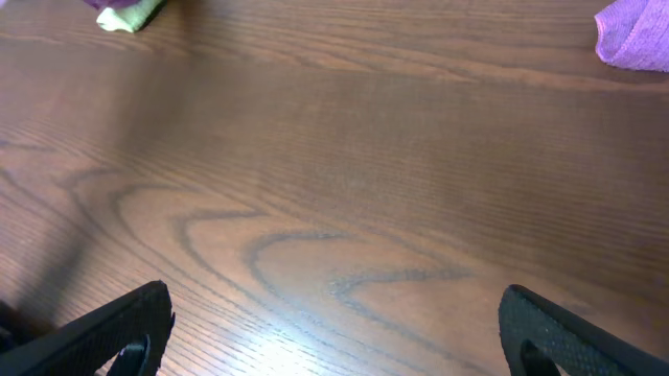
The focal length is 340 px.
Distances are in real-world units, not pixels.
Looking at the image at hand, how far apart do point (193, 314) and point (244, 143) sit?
0.599ft

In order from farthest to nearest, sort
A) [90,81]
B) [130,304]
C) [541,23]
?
[90,81] → [541,23] → [130,304]

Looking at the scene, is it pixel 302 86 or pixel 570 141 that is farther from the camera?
pixel 302 86

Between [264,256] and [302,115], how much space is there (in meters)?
0.154

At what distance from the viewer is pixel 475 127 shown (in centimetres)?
30.6

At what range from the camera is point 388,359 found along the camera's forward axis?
26.0 cm

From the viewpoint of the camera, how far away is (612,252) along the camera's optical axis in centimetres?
24.3

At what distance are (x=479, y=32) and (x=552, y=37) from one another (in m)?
0.065

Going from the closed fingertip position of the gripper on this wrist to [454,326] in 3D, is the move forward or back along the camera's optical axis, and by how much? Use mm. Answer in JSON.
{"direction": "forward", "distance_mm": 160}

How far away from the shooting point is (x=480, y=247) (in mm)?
269

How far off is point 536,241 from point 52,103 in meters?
0.666

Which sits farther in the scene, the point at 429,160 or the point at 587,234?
the point at 429,160

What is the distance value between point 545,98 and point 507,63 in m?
0.050

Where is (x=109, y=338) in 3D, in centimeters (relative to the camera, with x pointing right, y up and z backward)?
(-4.7, -3.2, -7.0)

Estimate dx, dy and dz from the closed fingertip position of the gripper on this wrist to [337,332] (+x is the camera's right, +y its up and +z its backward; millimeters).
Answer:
(5, -85, -183)

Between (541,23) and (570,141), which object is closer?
(570,141)

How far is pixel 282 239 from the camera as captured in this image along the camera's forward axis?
1.059 ft

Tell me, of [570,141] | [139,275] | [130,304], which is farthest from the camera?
[139,275]

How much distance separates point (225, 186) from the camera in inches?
14.37

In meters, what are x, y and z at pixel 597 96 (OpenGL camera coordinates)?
(0.225, 0.076, -0.284)

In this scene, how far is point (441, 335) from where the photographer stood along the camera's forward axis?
0.837 ft

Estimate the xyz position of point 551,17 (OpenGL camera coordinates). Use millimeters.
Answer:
(211, 163, -322)

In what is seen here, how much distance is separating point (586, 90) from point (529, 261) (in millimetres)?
159

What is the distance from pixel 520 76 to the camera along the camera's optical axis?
311mm

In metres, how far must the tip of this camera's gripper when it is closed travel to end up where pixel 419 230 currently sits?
0.208

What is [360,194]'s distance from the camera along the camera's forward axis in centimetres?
31.6

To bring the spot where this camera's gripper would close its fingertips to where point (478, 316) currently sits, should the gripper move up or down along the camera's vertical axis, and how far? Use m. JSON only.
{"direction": "down", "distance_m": 0.063}
